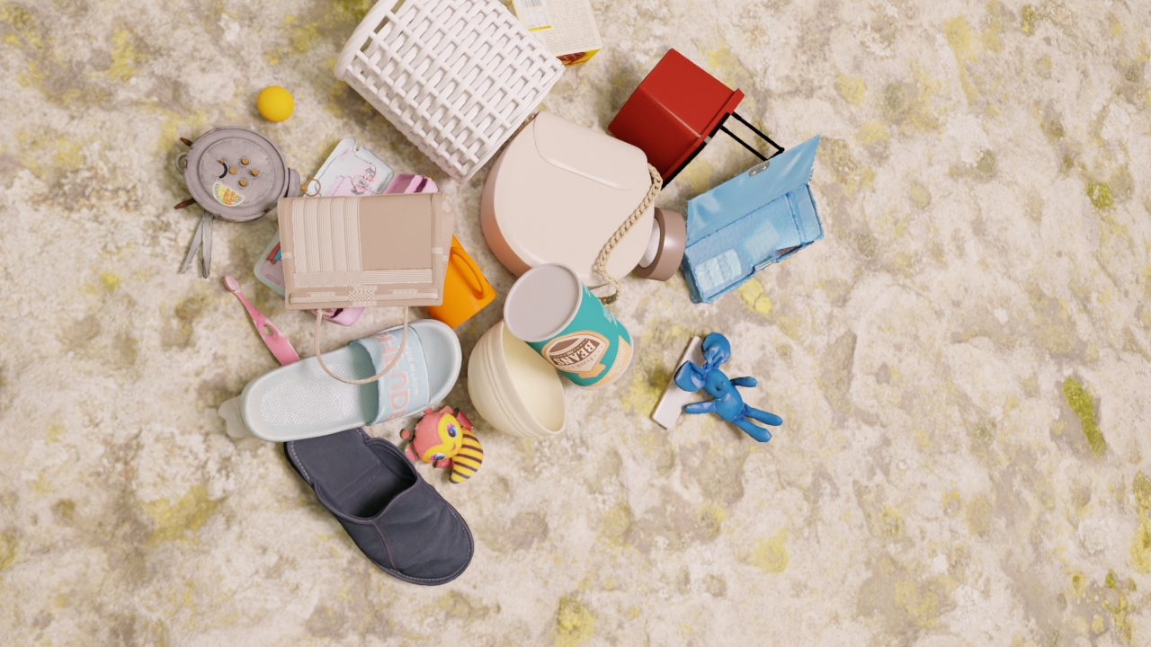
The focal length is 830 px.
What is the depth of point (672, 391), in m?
1.110
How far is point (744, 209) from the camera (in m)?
1.101
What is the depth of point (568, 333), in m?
0.931
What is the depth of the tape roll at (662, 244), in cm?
107.3
